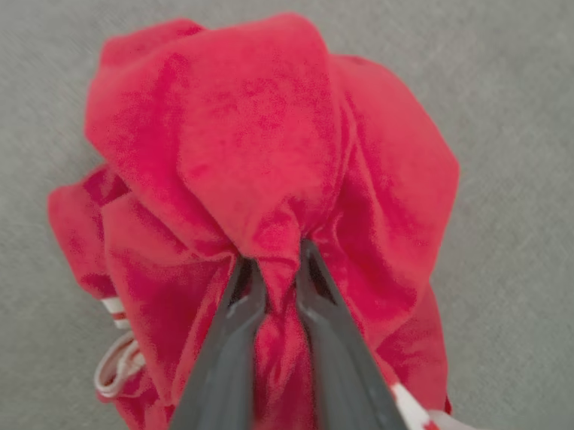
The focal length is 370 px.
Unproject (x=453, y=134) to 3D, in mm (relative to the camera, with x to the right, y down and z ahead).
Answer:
(100, -48, 221)

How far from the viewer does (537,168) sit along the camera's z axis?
0.222m

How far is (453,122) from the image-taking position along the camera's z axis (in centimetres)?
22.2

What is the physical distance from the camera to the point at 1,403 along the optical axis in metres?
0.176

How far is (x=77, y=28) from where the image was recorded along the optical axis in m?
0.236

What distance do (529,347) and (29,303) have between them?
0.266 meters

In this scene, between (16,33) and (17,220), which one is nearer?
(17,220)

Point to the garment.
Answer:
(270,160)

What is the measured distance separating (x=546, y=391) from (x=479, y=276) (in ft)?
0.235

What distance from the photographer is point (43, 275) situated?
0.623 ft

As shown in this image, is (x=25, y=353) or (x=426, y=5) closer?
(x=25, y=353)

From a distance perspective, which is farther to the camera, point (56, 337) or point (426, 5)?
point (426, 5)

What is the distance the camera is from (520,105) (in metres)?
0.229

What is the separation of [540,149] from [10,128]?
0.322 meters

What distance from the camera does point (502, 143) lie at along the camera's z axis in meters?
0.223

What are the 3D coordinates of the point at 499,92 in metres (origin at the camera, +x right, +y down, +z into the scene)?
(0.135, -0.078, 0.230)

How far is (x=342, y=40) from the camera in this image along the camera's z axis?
23.2 centimetres

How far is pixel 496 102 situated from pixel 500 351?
0.485 feet
